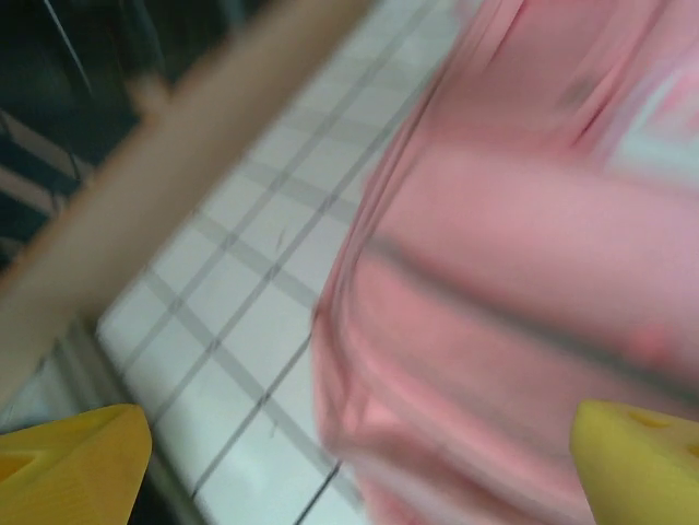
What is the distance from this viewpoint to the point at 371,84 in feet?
1.883

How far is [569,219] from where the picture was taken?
0.762 ft

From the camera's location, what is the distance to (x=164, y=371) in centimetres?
47.4

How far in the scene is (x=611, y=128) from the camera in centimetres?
24.2

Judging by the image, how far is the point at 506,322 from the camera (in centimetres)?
22.7

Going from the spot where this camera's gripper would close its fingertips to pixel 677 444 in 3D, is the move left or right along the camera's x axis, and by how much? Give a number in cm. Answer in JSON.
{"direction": "right", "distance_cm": 5.1}

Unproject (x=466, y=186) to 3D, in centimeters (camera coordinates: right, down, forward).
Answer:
(7.4, -5.1, 27.3)

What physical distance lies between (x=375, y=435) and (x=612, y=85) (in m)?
0.254

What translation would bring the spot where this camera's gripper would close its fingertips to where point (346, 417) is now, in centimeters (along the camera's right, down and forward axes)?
(-0.4, 6.2, 18.5)

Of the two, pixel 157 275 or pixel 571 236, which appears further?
pixel 157 275

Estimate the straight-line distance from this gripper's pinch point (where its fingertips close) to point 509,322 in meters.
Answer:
0.157

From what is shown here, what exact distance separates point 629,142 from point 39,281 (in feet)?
2.120

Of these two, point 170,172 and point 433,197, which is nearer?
point 433,197

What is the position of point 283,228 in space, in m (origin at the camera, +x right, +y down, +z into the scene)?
(-0.077, -0.046, 0.506)

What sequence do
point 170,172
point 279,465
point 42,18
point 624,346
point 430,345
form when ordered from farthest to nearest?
point 170,172 > point 42,18 > point 279,465 > point 430,345 > point 624,346

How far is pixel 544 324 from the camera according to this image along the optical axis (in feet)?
0.719

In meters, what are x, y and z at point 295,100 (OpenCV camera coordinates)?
(-0.081, -0.250, 0.645)

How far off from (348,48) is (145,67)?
290 mm

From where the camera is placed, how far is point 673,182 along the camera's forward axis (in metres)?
0.213

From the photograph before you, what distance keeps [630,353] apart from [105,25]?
2.010 ft

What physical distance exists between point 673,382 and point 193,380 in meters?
0.405

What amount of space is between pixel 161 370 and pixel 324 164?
1.001 feet

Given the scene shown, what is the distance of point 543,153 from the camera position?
25.7 cm

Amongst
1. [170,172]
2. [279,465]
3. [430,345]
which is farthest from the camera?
[170,172]

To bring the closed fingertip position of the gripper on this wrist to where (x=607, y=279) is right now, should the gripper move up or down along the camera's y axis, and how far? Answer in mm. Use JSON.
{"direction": "up", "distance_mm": 28}

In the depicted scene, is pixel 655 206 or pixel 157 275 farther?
pixel 157 275

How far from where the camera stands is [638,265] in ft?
0.675
